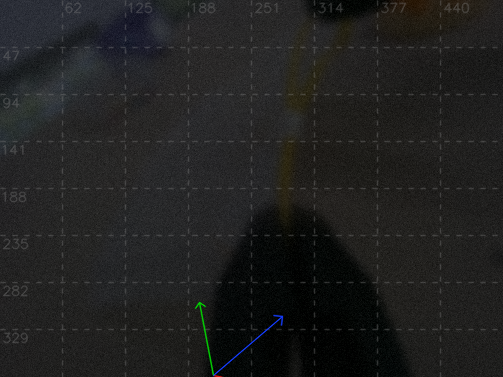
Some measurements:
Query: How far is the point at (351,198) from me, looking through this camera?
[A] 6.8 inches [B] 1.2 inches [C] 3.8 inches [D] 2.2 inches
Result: A
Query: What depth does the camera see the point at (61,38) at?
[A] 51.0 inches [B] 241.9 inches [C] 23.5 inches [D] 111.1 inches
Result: C
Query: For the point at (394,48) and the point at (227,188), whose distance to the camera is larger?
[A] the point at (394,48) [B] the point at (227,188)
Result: A
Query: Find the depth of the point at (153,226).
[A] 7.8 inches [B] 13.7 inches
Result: A
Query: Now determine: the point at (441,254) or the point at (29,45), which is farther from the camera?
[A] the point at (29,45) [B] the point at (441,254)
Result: A
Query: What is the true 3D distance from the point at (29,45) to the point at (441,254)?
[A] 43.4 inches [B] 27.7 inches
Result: B
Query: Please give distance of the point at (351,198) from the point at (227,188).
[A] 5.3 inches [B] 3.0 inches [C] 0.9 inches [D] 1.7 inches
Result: B
